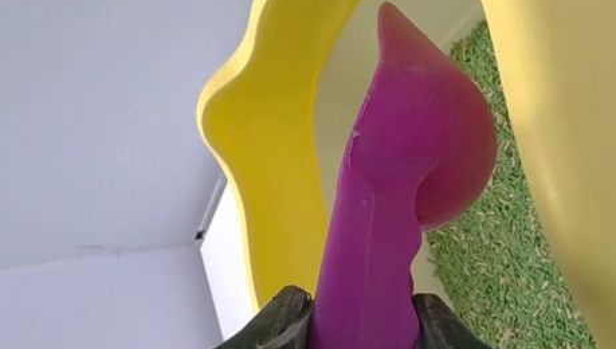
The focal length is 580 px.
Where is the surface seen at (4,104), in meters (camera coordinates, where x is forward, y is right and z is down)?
(0.626, -0.304, -0.069)

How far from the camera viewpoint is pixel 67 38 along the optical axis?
1.881 ft

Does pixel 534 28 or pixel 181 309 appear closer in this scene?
pixel 534 28

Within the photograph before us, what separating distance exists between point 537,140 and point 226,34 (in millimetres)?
539

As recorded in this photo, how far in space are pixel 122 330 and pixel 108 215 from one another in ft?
0.662

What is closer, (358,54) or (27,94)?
(358,54)

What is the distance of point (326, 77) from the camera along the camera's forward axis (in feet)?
1.156

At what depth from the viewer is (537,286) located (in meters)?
0.301

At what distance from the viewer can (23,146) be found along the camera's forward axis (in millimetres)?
697

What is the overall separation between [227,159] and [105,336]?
72.9 cm

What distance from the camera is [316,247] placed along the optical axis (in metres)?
0.356

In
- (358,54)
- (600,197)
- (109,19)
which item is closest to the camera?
(600,197)

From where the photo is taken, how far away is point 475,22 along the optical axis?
1.091ft

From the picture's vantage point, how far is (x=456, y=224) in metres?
0.363

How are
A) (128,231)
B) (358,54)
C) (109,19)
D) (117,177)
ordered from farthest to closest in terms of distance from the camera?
(128,231) → (117,177) → (109,19) → (358,54)

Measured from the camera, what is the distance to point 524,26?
13.5 cm

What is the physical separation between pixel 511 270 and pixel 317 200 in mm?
126

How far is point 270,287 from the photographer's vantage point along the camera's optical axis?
327 mm

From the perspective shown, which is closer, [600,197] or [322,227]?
[600,197]

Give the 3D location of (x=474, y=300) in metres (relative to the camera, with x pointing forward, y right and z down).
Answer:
(0.350, 0.105, 0.079)

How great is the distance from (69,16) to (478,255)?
0.422 m

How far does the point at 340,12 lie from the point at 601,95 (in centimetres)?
19.1

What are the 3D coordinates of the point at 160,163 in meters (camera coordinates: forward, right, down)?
(0.814, -0.197, -0.014)
